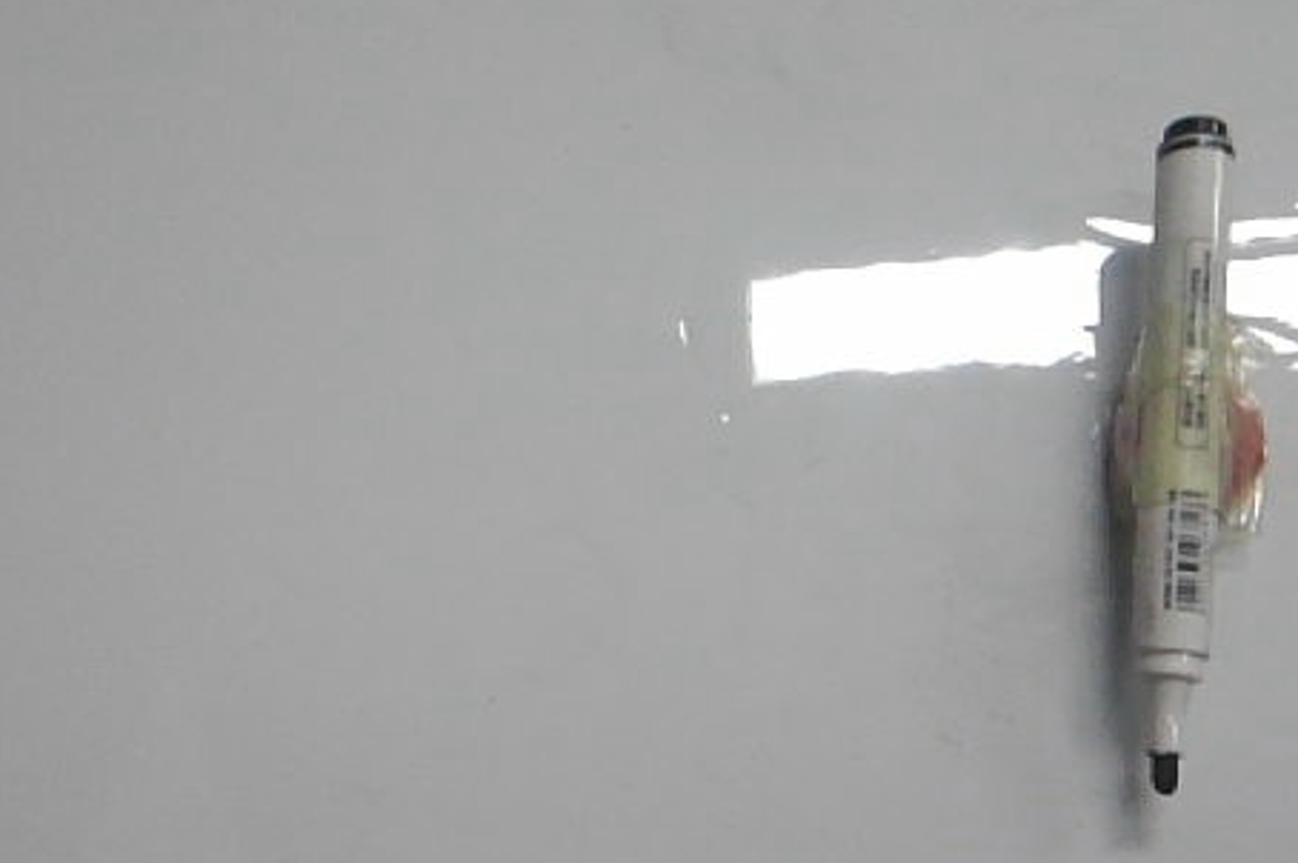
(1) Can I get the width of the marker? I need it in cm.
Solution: Close to 1.6 cm.
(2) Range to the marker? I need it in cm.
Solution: 26.9 cm from the camera.
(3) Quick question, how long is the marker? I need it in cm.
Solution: close to 13.4 cm
